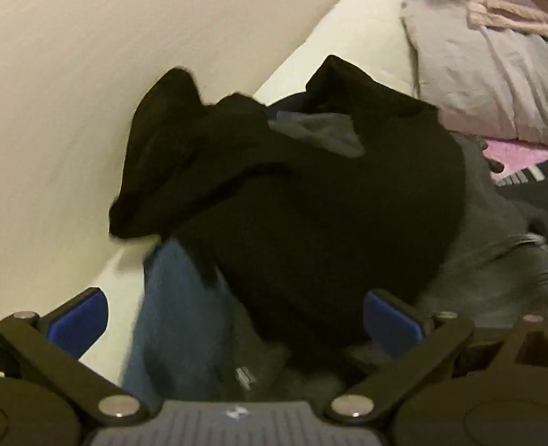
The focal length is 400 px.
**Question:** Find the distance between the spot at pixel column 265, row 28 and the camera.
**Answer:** 28.8 in

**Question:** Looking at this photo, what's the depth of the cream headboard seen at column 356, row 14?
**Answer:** 30.9 in

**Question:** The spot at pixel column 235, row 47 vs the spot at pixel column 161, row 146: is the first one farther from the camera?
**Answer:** yes

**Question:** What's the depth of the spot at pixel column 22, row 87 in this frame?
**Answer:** 15.4 in

